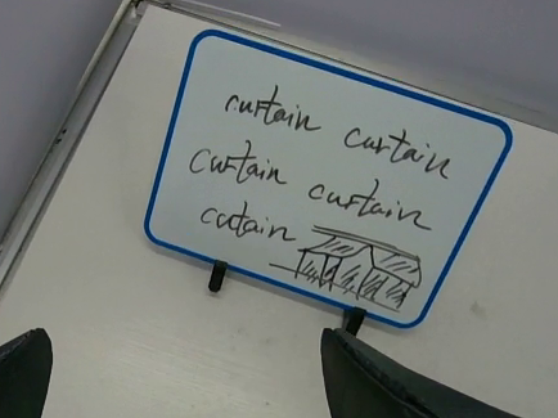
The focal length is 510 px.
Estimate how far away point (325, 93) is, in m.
0.451
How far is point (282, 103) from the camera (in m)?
0.460
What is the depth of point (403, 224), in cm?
47.6
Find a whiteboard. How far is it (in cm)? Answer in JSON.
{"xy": [337, 183], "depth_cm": 47.5}
